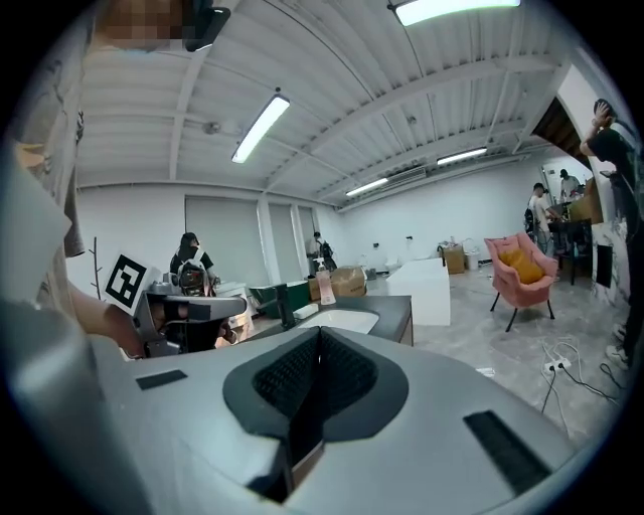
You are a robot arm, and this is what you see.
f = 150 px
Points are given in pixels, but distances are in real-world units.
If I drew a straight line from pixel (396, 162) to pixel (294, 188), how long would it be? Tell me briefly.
Estimated: 2.65 metres.
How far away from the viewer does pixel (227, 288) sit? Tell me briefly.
Depth: 2.27 metres.
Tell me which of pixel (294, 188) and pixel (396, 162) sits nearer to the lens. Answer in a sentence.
The closer one is pixel (396, 162).
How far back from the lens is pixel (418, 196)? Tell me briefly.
Looks like 3.83 metres.
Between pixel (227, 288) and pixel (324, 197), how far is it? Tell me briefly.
3.51 metres or so.
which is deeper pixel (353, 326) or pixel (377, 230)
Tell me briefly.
Pixel (377, 230).
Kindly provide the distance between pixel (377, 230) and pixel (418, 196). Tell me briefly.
Close to 1.62 metres.
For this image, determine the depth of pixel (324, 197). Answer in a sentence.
It's about 4.39 metres away.
